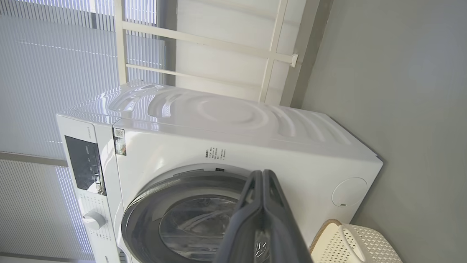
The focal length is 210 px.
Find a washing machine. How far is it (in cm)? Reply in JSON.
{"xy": [167, 144], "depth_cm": 44.2}
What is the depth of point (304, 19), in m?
1.106
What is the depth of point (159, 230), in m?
0.561
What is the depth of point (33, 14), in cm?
93.9
